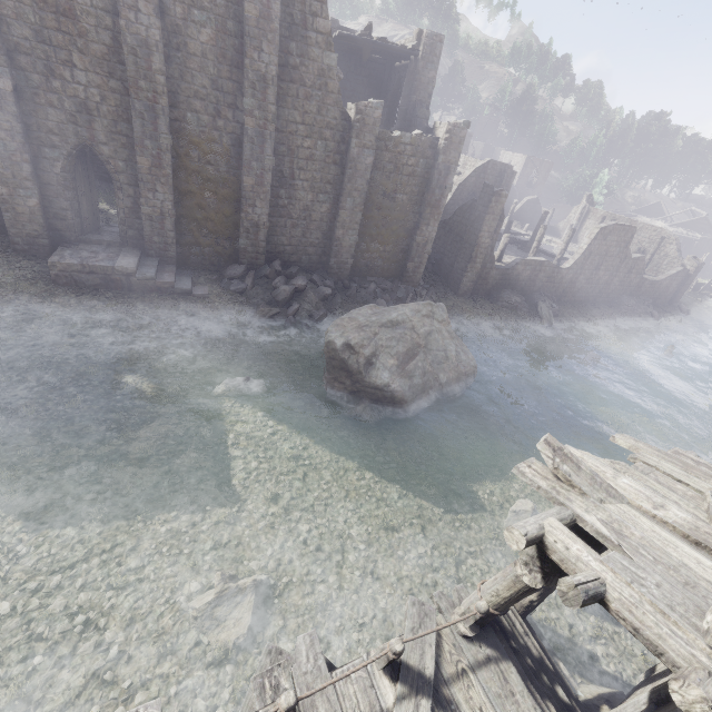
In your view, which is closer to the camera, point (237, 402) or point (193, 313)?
point (237, 402)

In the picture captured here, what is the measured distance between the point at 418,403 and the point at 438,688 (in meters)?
10.2

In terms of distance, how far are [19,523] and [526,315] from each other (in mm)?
28866

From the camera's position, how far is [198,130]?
15.4 meters

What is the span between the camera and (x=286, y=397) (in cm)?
1389

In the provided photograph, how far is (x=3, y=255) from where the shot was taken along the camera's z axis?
15.1 m

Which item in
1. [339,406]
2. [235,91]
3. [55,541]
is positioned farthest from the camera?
[235,91]

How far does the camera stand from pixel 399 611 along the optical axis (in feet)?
27.2

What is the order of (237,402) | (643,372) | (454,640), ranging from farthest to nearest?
(643,372) → (237,402) → (454,640)

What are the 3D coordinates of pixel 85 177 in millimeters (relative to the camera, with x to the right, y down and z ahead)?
(-12044, -7939, 15828)

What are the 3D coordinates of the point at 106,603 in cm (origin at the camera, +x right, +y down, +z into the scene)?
(-508, 503, 724)

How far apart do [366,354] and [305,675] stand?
31.8 ft

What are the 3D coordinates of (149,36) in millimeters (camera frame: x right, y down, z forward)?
(-7586, -11757, 13086)

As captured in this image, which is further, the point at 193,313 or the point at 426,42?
the point at 426,42

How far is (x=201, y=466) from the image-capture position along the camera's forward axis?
10.5m

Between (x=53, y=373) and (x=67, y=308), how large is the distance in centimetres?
370

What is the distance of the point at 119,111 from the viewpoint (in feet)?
46.8

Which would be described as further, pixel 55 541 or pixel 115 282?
pixel 115 282

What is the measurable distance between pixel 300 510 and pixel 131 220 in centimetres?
1519

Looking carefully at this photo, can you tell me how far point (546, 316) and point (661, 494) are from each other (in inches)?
965

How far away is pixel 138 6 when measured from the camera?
1259 centimetres

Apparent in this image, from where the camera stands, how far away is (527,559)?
200 inches

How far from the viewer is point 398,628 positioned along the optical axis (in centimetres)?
798
